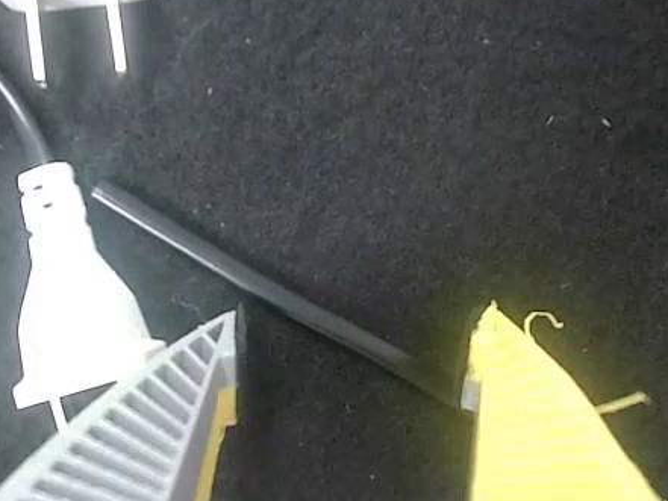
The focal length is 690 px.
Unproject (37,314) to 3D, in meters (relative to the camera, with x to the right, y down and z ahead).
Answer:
(-0.048, 0.010, 0.111)

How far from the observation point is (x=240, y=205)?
0.405 ft

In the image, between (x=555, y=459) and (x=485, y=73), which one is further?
(x=485, y=73)

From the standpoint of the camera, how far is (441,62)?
126mm

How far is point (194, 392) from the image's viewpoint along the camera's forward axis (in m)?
0.102

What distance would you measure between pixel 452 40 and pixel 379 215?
35 mm

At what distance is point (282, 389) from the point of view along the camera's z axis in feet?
0.414

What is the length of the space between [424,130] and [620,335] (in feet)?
0.174

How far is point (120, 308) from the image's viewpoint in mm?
116

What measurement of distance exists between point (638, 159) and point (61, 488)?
0.111 m

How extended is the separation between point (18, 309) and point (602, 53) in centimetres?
11.5

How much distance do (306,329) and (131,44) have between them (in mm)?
59

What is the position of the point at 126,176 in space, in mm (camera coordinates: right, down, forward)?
(-37, -13, 121)

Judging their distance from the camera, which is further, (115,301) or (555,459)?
(115,301)

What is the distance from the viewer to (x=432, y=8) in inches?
4.92

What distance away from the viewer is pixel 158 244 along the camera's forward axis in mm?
122

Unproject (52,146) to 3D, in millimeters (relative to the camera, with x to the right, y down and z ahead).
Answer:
(-49, -18, 119)

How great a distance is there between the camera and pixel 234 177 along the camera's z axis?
12.3cm

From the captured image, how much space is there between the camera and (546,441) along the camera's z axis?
93mm

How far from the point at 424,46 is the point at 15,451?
0.337 ft

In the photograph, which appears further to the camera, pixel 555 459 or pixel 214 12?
pixel 214 12
